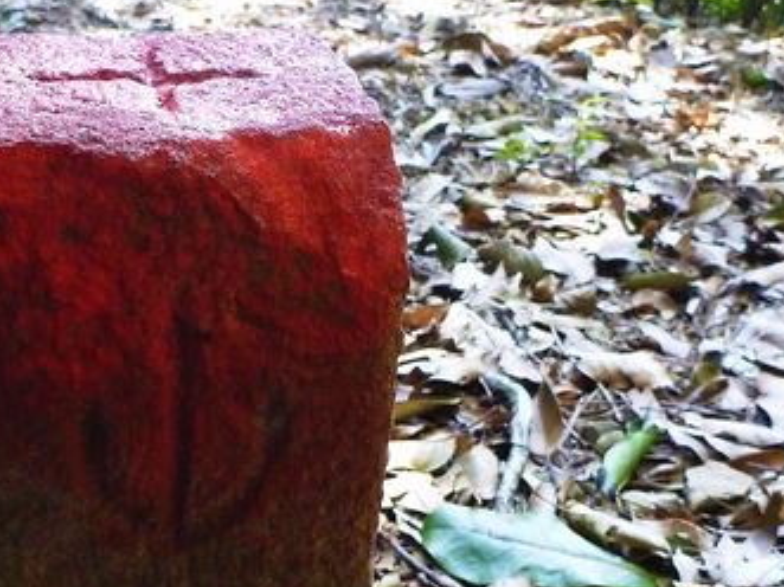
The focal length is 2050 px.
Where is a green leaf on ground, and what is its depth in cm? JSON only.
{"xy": [527, 552], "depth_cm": 85.5}
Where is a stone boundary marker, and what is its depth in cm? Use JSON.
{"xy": [162, 514], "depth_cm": 55.0}
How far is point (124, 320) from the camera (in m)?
0.53
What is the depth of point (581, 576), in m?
0.84
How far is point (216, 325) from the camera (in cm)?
53.3
